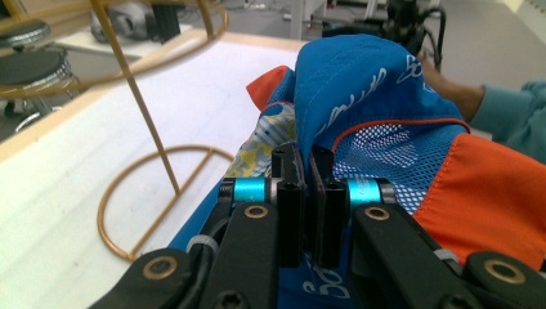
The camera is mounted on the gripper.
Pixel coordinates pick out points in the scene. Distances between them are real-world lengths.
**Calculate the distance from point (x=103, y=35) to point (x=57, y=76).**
About 144.3 centimeters, straight-line.

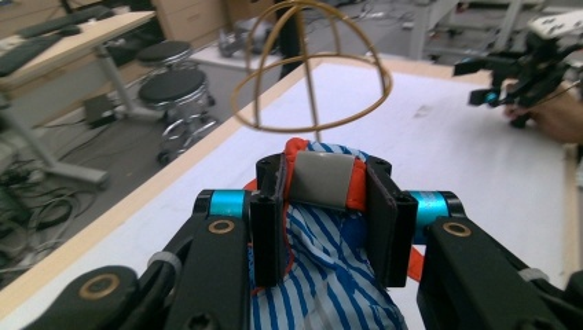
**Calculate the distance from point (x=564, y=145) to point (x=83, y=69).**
About 204.5 centimeters, straight-line.

